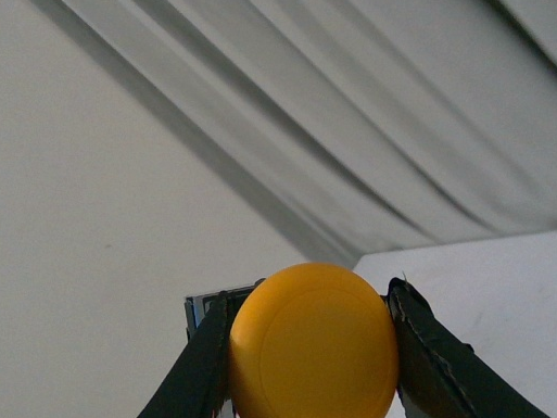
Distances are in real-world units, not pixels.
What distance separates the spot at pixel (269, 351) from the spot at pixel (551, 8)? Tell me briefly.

roughly 36 cm

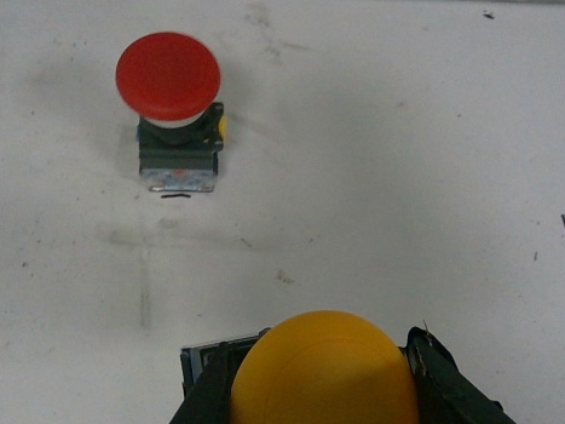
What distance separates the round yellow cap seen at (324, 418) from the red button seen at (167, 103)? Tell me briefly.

roughly 13 cm

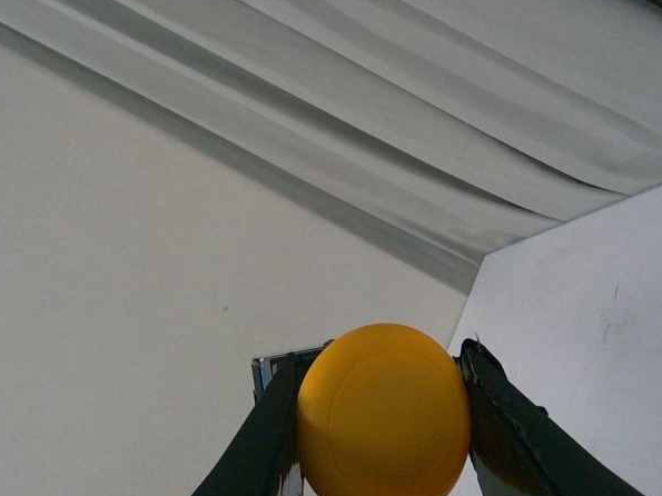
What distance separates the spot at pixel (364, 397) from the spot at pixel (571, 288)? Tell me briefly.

roughly 60 cm

